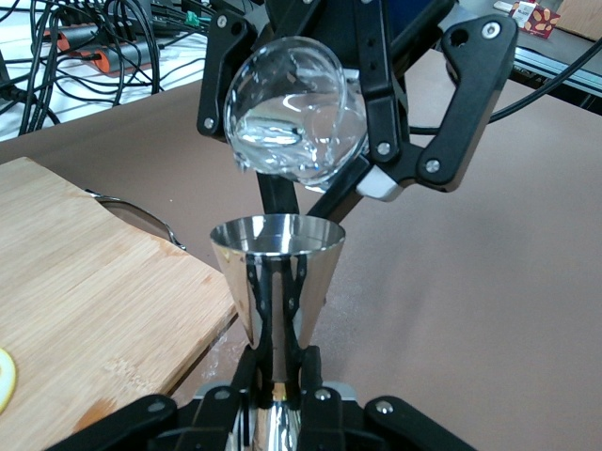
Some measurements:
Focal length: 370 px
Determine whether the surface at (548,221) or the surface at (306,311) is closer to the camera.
The surface at (306,311).
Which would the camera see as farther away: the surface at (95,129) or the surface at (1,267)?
The surface at (95,129).
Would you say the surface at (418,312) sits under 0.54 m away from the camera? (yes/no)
Yes.
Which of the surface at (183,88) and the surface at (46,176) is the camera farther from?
The surface at (183,88).
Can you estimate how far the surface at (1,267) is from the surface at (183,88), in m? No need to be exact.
About 0.36 m.
